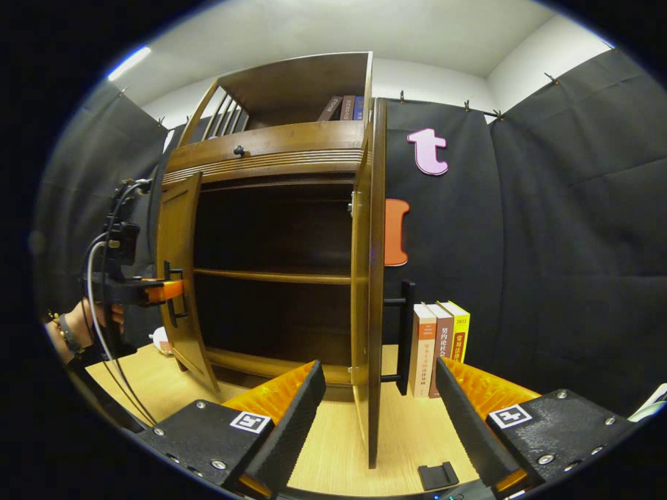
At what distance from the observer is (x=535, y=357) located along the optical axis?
2.058 feet

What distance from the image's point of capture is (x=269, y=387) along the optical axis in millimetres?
108

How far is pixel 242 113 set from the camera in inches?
36.42

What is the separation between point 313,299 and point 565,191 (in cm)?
113.3

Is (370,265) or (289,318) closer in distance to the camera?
(370,265)

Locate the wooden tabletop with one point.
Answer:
[410, 438]

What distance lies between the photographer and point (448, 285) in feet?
3.115

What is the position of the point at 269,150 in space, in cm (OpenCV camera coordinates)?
(-16.1, -26.7, 50.3)

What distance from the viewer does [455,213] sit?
955mm

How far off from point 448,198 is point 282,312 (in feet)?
2.999

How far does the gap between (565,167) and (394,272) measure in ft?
3.076

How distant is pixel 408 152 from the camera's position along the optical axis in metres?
1.001

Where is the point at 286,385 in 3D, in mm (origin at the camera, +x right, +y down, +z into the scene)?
(-31, 88, 114)

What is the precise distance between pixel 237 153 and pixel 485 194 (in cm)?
105.7

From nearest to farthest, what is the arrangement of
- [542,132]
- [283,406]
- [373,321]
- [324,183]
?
[283,406] < [373,321] < [324,183] < [542,132]

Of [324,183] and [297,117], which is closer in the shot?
[324,183]

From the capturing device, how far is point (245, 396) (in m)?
0.095

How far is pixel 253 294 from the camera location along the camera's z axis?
901 mm
